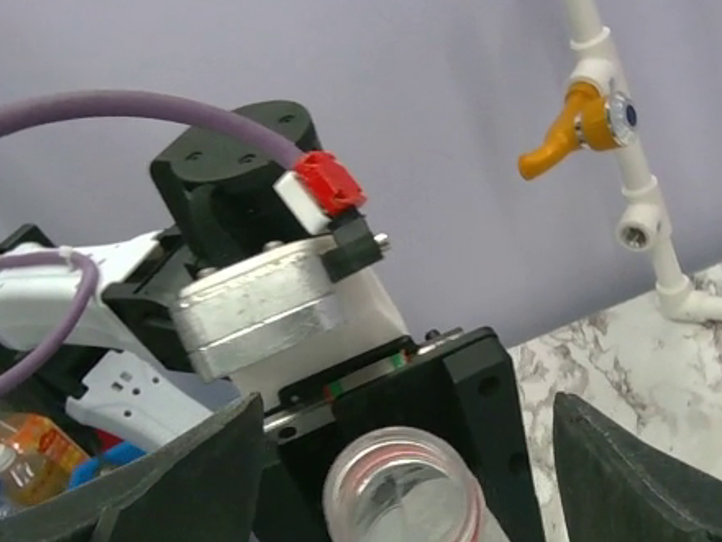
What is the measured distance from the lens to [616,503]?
0.273 ft

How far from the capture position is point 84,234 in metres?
0.744

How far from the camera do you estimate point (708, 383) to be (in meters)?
0.591

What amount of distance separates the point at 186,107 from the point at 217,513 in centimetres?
12.3

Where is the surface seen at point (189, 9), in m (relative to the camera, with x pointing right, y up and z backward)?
(-0.152, 0.234, -0.617)

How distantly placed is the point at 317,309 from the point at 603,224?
62.7cm

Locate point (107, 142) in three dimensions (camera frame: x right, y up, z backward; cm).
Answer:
(-25.3, 12.8, -68.9)

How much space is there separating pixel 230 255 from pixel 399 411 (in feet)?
0.290

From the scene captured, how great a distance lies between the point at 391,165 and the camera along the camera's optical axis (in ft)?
2.261

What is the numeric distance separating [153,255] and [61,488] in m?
0.596

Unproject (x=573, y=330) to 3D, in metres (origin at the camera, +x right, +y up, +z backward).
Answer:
(0.253, -0.071, -0.742)

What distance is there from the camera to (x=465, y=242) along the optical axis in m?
0.737

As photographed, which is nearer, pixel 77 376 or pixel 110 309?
pixel 110 309

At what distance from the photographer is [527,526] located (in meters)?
0.212

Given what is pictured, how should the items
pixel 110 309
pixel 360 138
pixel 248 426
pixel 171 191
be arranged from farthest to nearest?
pixel 360 138 → pixel 110 309 → pixel 171 191 → pixel 248 426

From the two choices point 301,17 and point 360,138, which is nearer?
point 301,17

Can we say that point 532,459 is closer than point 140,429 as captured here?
No

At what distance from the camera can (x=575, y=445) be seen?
0.361 feet

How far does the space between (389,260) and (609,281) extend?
272 mm

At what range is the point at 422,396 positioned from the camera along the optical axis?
0.215m

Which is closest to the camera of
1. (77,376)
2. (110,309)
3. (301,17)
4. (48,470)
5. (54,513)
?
(54,513)

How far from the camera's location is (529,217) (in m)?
0.720

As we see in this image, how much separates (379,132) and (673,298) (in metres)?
0.353
